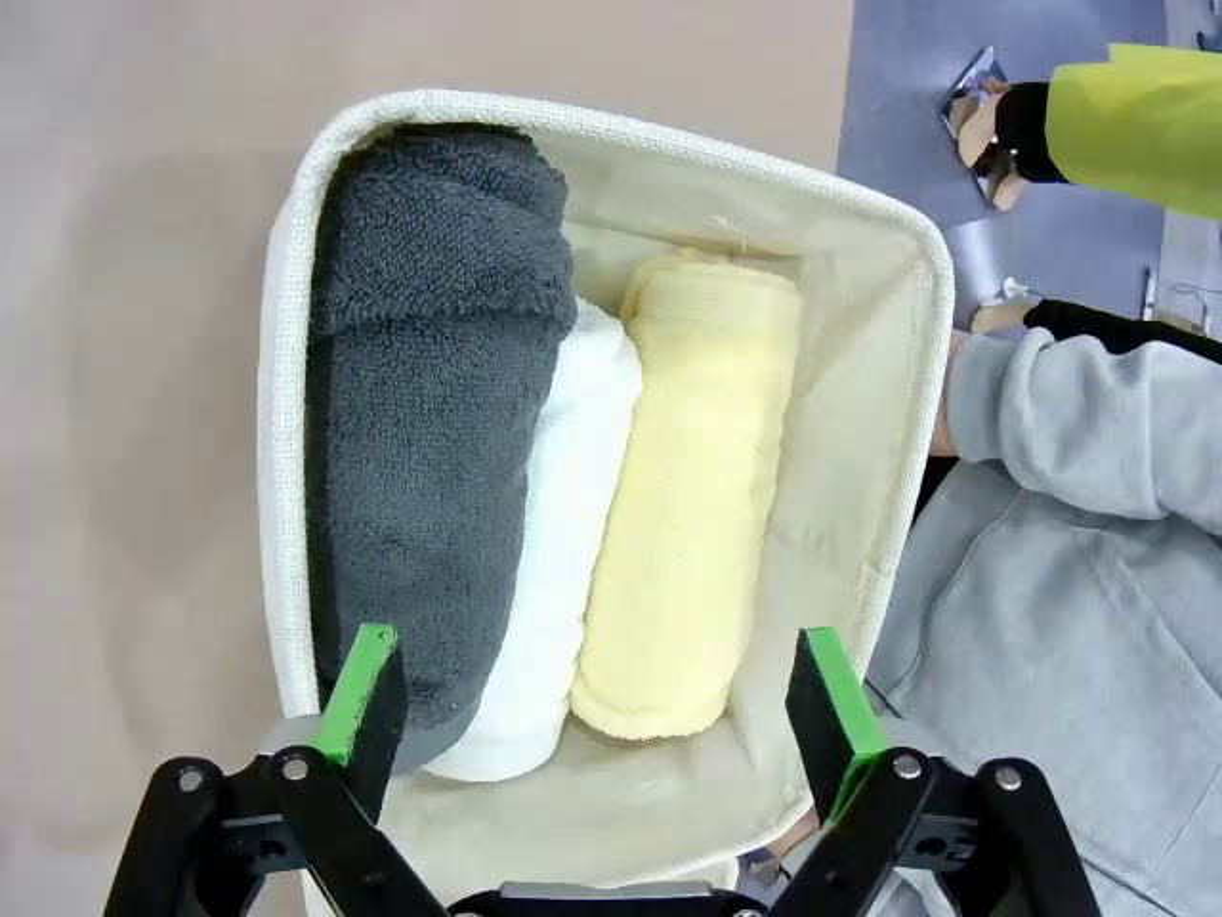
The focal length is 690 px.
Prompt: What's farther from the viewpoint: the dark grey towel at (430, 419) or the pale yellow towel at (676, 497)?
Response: the pale yellow towel

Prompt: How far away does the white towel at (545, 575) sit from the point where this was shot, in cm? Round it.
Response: 26 cm

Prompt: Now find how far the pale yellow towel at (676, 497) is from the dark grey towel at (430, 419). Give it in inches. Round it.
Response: 5 in

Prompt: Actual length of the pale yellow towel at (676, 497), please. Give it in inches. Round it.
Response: 8 in

